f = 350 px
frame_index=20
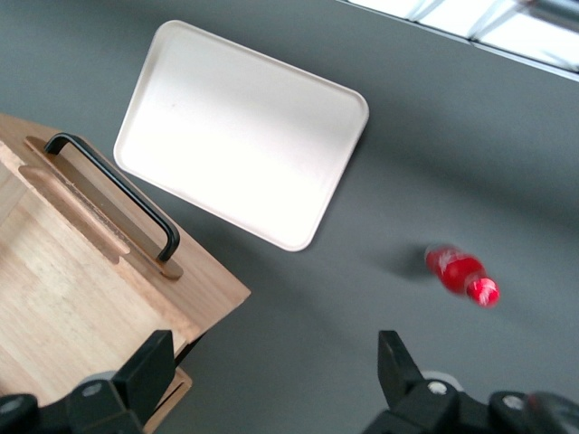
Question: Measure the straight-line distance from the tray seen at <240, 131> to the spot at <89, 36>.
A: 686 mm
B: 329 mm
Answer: B

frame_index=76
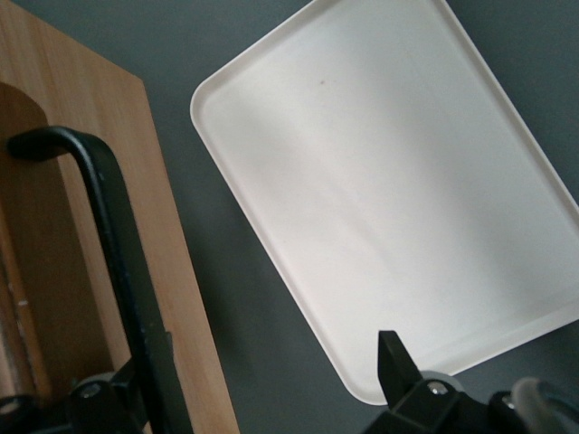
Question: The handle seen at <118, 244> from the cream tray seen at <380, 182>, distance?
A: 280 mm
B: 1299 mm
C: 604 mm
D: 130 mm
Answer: A

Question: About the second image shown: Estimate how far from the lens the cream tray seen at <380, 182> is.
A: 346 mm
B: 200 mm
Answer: A

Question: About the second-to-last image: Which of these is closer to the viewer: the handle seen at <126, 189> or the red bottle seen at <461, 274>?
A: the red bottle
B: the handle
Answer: B

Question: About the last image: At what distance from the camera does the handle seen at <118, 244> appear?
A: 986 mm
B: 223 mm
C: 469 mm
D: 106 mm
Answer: D

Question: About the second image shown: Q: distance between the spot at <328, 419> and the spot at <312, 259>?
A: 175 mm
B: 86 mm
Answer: A

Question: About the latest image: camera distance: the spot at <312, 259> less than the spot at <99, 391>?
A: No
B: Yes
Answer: A

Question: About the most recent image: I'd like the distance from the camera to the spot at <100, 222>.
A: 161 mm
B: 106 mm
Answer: B

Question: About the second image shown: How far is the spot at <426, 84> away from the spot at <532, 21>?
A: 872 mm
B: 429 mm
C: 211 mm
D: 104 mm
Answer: D

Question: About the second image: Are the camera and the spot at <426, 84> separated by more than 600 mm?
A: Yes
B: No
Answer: B

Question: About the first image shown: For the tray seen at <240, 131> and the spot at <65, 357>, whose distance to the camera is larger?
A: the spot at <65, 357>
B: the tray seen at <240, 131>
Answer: B

